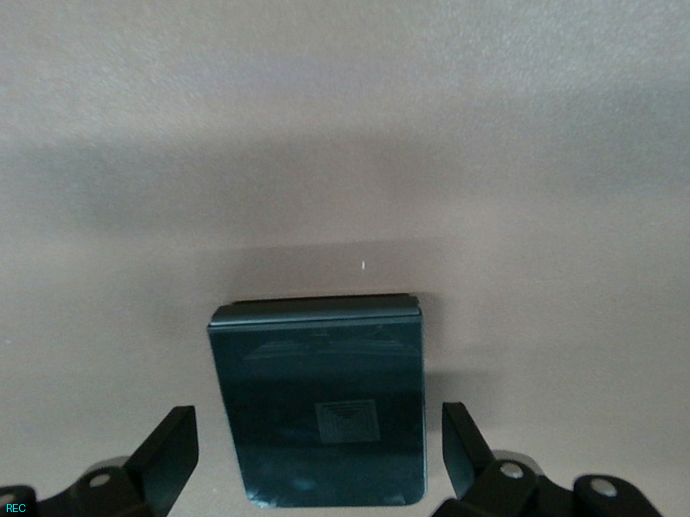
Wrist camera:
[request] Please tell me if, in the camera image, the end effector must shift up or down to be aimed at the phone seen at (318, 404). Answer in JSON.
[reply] {"estimate": "up"}
